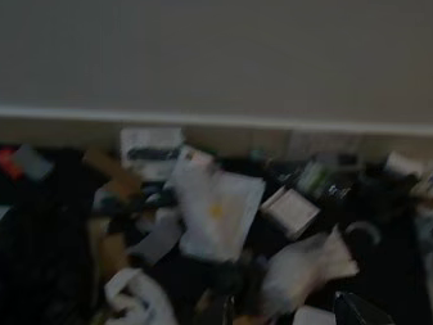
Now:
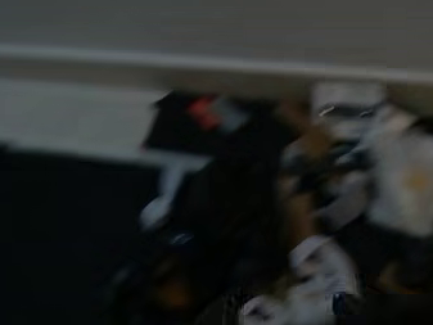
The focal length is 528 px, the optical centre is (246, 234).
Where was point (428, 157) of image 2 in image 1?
[229, 192]
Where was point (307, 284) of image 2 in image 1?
[125, 319]
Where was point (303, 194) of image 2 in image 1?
[117, 233]
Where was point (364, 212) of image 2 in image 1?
[177, 245]
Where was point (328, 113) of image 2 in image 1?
[133, 157]
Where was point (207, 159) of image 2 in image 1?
[9, 208]
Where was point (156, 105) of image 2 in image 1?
out of view
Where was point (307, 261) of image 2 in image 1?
[121, 295]
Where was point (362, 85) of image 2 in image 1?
[164, 130]
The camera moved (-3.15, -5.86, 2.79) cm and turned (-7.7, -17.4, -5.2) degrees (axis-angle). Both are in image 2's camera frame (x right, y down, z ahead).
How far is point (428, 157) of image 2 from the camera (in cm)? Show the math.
Match in image 1: (229, 192)
Lens distortion: small
With the camera's turn undone = (229, 192) rotated by (7.7, 17.4, 5.2) degrees = (402, 122)
Disparity in y = 122 − 157 = -35 px
Pixels from centre = 122 − 234 = -112 px
Depth = (focal length × move down − pixels from centre × move ahead) / disparity = (528 × (-5.86) − (-112) × 2.79) / (-35) = (-3094.08 − (-312.48)) / (-35) = -2781.6 / (-35) = 79.5 cm
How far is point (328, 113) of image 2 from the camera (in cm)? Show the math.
Match in image 1: (133, 157)
Lens distortion: small
With the camera's turn undone = (133, 157) rotated by (7.7, 17.4, 5.2) degrees = (305, 81)
Disparity in y = 81 − 113 = -32 px
Pixels from centre = 81 − 234 = -153 px
Depth = (focal length × move down − pixels from centre × move ahead) / disparity = (528 × (-5.86) − (-153) × 2.79) / (-32) = (-3094.08 − (-426.87)) / (-32) = -2667.21 / (-32) = 83.4 cm
